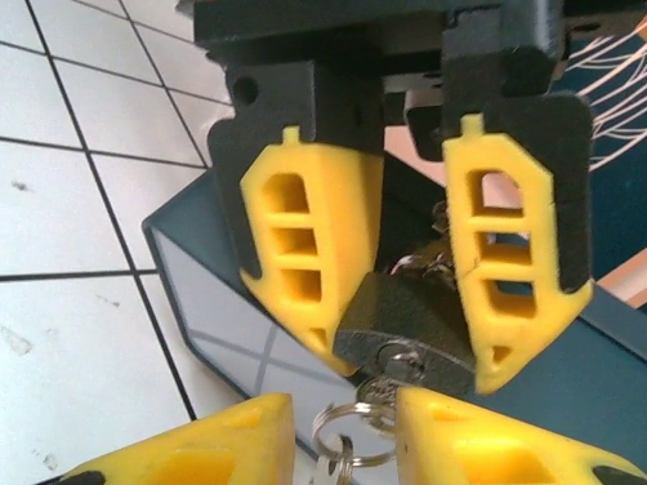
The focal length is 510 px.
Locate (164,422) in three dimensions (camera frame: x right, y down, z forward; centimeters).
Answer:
(-7.8, 8.8, 25.2)

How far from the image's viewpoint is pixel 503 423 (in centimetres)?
7.4

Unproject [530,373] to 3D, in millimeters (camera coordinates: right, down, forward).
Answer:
(60, 38, 146)

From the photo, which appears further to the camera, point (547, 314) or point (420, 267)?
point (420, 267)

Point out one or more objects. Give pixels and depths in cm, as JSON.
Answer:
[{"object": "padlock", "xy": [398, 312], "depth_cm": 12.0}]

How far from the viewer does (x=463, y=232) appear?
0.334 ft

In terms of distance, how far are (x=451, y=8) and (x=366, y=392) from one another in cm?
8.7

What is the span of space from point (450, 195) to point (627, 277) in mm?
514

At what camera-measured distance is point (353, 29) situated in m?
0.096

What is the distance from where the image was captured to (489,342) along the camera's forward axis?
0.111 meters

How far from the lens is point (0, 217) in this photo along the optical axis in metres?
0.266

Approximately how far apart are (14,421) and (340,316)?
167 mm

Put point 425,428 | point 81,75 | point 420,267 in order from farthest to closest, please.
point 81,75 > point 420,267 > point 425,428

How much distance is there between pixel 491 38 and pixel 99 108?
1.167ft

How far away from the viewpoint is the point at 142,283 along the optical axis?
0.981 ft

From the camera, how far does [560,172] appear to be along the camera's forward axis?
9.0 centimetres

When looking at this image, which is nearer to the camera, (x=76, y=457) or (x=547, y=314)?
(x=547, y=314)

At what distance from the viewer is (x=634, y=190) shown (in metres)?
0.517
